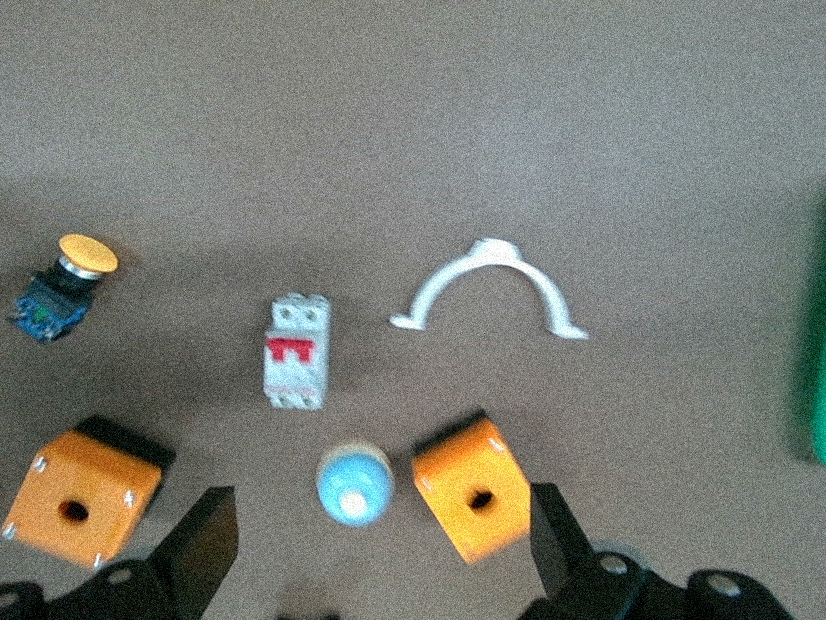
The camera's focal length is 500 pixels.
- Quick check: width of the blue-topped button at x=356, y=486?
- 2.4 inches
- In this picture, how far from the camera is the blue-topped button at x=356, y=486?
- 15.4 inches
